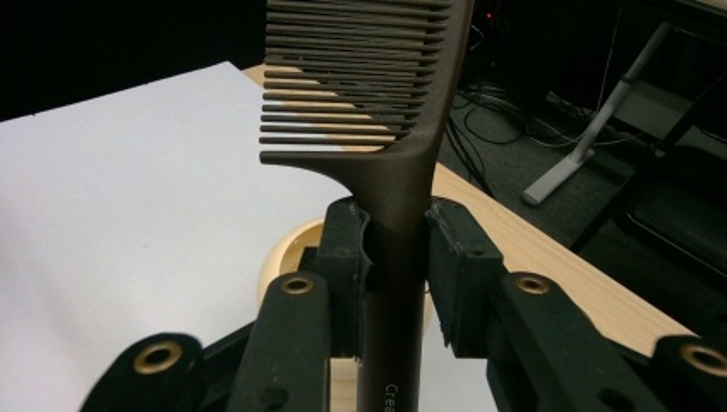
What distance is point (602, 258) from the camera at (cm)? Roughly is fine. Roughly 126 cm from the viewpoint.
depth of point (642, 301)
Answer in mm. Roughly 364 mm.
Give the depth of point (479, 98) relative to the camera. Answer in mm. The depth is 1825 mm.
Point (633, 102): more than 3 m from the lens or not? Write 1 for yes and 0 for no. 0
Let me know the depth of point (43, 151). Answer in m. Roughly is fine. Depth: 0.39 m.
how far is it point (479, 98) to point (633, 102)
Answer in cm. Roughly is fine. approx 68 cm
